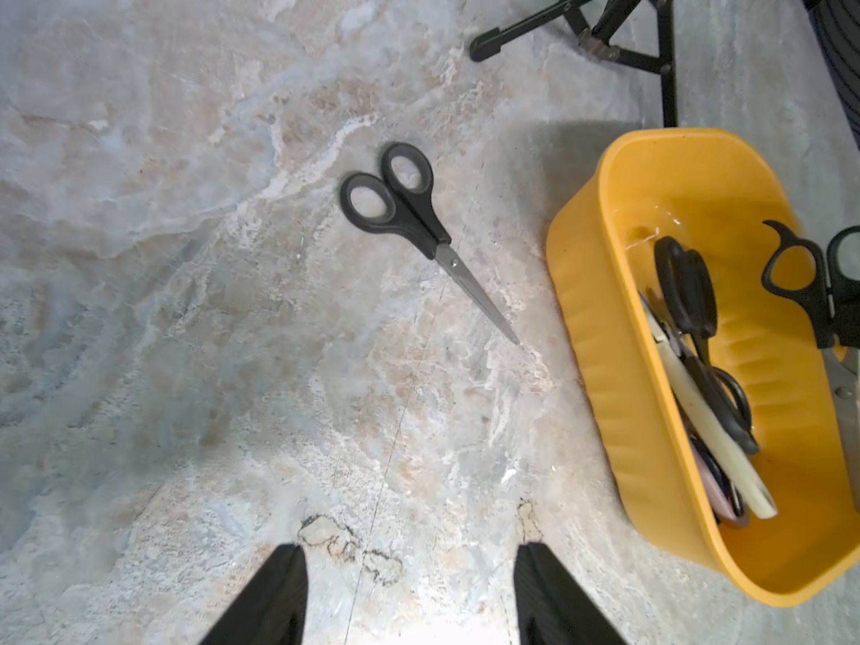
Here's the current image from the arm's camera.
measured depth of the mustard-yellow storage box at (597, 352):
22.3 cm.
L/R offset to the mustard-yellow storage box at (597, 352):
Right 11.0 cm.
